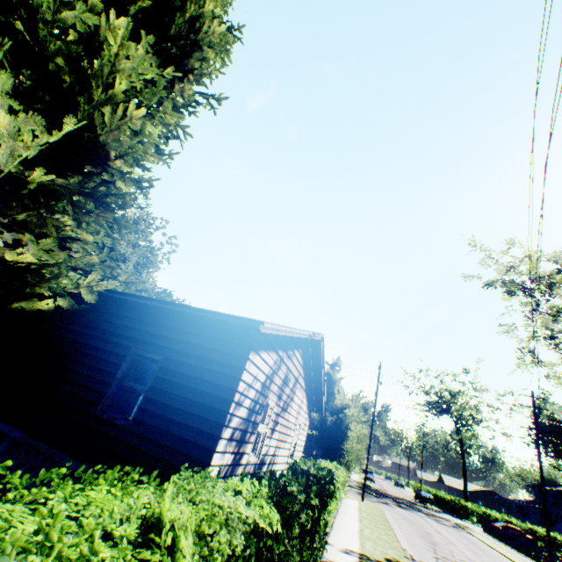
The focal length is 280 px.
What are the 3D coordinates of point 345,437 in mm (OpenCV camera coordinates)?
(3919, 9518, 17062)

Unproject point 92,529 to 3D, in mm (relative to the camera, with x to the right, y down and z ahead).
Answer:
(-1079, 1421, 1609)

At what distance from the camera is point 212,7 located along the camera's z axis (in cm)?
904

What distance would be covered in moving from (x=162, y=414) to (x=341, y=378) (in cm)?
7781

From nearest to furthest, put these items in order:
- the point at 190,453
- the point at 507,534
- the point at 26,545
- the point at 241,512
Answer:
the point at 26,545 → the point at 241,512 → the point at 190,453 → the point at 507,534

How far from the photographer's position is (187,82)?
10.4m

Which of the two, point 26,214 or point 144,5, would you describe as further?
point 144,5

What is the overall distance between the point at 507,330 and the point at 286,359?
1661 cm

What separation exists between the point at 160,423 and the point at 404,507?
3584cm

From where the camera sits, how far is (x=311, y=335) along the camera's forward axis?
9.62 m

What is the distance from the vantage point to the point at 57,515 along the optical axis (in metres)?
1.55

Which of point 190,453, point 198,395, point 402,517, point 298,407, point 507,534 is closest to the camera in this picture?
point 190,453

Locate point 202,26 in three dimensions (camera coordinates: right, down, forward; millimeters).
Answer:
(-2539, -8213, 9078)

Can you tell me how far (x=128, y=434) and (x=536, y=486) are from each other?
8062 cm

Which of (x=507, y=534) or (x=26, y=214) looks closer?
(x=26, y=214)

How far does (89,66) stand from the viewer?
6.62 meters

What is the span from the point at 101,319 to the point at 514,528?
176 feet

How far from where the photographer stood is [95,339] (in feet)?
24.7

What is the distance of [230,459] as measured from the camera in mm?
6117

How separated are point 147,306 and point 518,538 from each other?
39.5 meters

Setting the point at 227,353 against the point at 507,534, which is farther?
the point at 507,534

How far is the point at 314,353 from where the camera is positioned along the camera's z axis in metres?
12.4

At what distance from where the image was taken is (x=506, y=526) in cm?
3575
